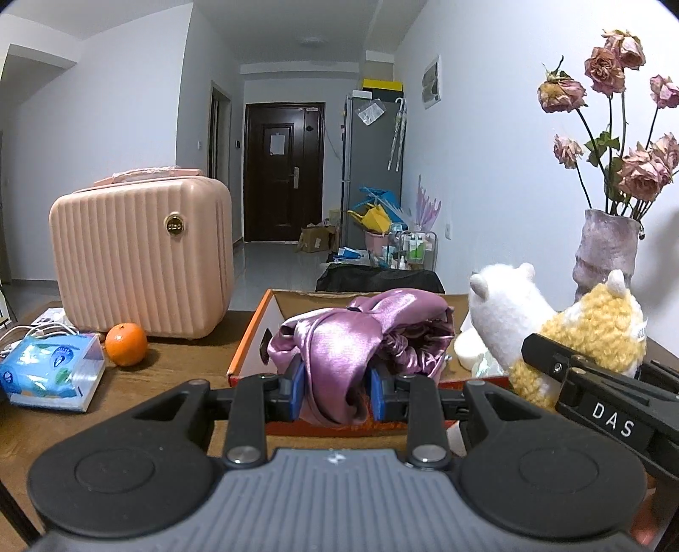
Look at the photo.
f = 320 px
Operator: depth check: the point at 99,466 vs the point at 318,196, which is farther
Answer in JSON.
Robot: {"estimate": "point at 318,196"}
Operator: depth check: the point at 343,236 vs the point at 300,302, which is farther
Answer in JSON.
Robot: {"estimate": "point at 343,236"}
Operator: depth check: the point at 113,250 vs the point at 108,80, which is farther
Answer in JSON.
Robot: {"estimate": "point at 108,80"}
Operator: I'd like to know the distance between the point at 99,466 and the point at 343,236. (in m) Answer in JSON.
Robot: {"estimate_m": 3.13}
Operator: Could you estimate how far the point at 452,85 is from the camera? (in m) Answer in JSON.
Robot: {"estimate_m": 1.56}
Operator: The point at 300,302 is how far from the point at 113,250? (in m) Answer in JSON.
Robot: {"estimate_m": 0.30}
